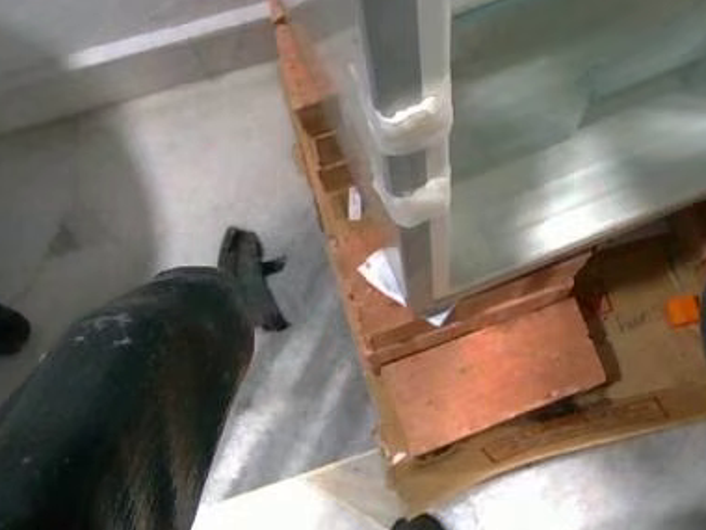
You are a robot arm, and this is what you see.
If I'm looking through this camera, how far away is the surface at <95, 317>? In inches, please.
The surface at <95, 317> sits 3.1 in from the camera.

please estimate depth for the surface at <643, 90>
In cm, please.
From where the picture was taken, the surface at <643, 90> is about 55.8 cm away.

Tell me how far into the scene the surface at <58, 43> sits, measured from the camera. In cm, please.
In this image, the depth of the surface at <58, 43> is roughly 83.6 cm.

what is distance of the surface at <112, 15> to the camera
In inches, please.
The surface at <112, 15> appears at a camera distance of 32.2 in.

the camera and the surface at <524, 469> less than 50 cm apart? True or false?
False

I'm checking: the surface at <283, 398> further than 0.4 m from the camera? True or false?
True

